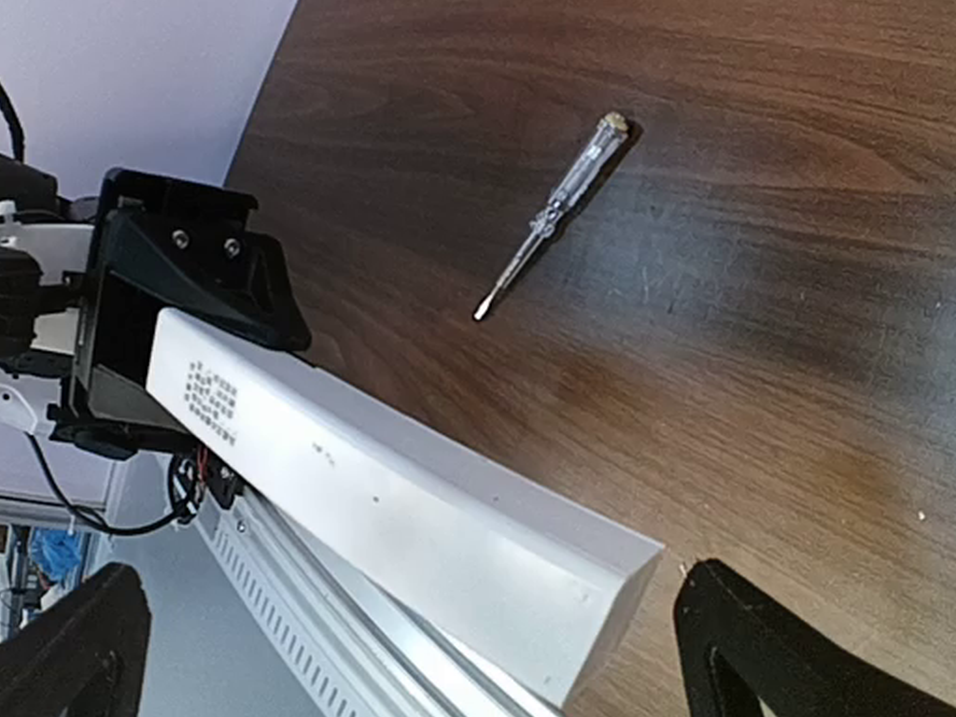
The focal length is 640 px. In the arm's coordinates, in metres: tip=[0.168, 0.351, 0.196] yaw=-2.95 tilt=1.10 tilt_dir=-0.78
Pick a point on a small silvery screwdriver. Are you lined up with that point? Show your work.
Small silvery screwdriver: at (611, 131)
Going straight down, the gripper lands at: (467, 604)
Error right in the picture: about -0.036 m, after correcting for the viewing angle (in raw pixels, the point is right of the landing spot)
Error up in the picture: about 0.196 m
Picture right, in the arm's axes = (cos(yaw), sin(yaw)) = (cos(-2.95), sin(-2.95)) = (-0.982, -0.190)
Picture up, in the arm's axes = (-sin(yaw), cos(yaw)) = (0.190, -0.982)
Move = error right * picture right + error up * picture up = -0.036 * (-0.982, -0.190) + 0.196 * (0.190, -0.982) = (0.073, -0.186) m
Target = tip + move = (0.168, 0.351) + (0.073, -0.186) = (0.241, 0.165) m
Length of the move = sqrt(0.073^2 + (-0.186)^2) = 0.200 m
Lined up (within 0.02 m)? 0.200 >= 0.02, so no
